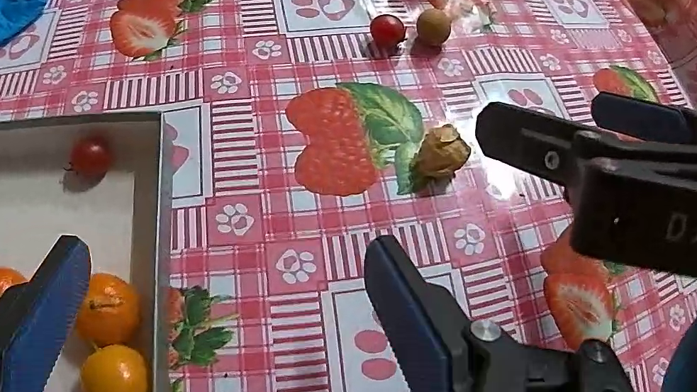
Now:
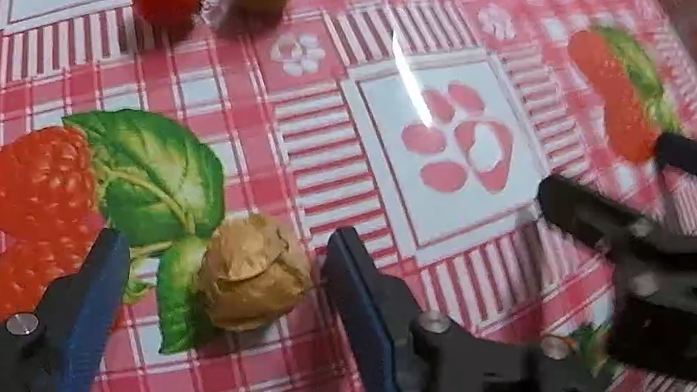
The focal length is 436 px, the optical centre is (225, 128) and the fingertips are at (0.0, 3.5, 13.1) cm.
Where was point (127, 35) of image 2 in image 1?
[364, 48]
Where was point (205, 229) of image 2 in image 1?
[416, 139]
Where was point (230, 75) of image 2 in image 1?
[419, 73]
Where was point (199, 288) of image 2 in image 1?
[417, 161]
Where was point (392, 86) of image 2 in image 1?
[496, 86]
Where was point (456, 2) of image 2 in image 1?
[529, 50]
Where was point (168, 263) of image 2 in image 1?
[399, 152]
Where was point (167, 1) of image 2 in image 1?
[390, 35]
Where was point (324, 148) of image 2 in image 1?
[465, 110]
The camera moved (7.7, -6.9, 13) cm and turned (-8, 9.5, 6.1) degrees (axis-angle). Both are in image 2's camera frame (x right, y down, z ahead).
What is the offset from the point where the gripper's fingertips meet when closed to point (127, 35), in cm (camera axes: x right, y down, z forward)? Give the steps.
Match in image 1: (364, 48)
Lens distortion: too large to triangulate
Depth ~ 15.9 cm
Right of the camera ~ -3.7 cm
Down from the camera ~ -3.5 cm
Offset = (right, down, depth) - fingertips = (-3.7, -3.5, 15.9) - (0.0, 3.5, 13.1) = (-3.7, -7.0, 2.8) cm
If I closed now, would that point be between the fingertips? no
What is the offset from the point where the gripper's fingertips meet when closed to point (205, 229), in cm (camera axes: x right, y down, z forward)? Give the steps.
Match in image 1: (416, 139)
Lens distortion: small
Without the rotation = (416, 139) rotated by (8, -9.5, -6.1) degrees = (333, 63)
Disparity in y = 63 - 229 = -166 px
Pixels from centre = 63 - 128 = -65 px
Depth = (focal length * move down - pixels from centre * move ahead) / disparity = (436 * (-6.9) - (-65) * 13) / (-166) = (-3008.4 - (-845)) / (-166) = -2163.4 / (-166) = 13.0 cm
Right of the camera = (x - centre x) * depth / focal length = (205 - 225) * 13.0 / 436 = -0.6 cm
Down from the camera = (y - centre y) * depth / focal length = (229 - 128) * 13.0 / 436 = 3.0 cm
Offset = (right, down, depth) - fingertips = (-0.6, 3.0, 13.0) - (0.0, 3.5, 13.1) = (-0.6, -0.5, -0.1) cm
If I closed now, would that point be between the fingertips? yes
